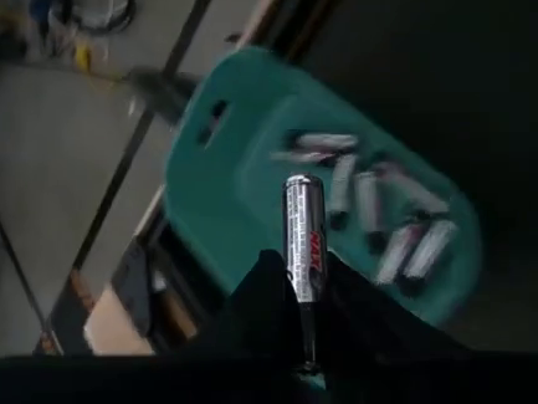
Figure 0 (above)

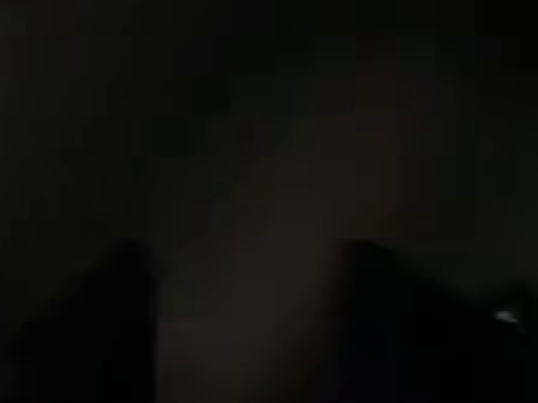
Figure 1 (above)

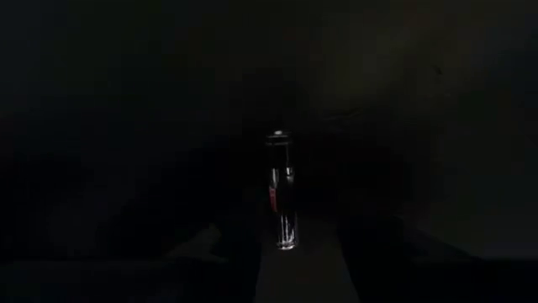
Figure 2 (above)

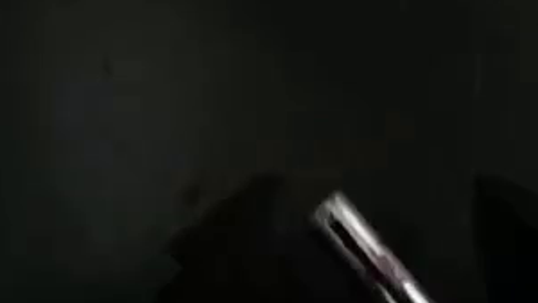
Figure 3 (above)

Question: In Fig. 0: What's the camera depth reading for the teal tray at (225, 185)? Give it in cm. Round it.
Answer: around 26 centimeters

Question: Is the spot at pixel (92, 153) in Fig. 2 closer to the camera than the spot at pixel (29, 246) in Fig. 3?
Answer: yes

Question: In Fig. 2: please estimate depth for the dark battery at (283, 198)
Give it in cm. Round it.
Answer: around 11 centimeters

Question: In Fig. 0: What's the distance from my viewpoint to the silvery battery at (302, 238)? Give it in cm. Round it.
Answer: around 9 centimeters

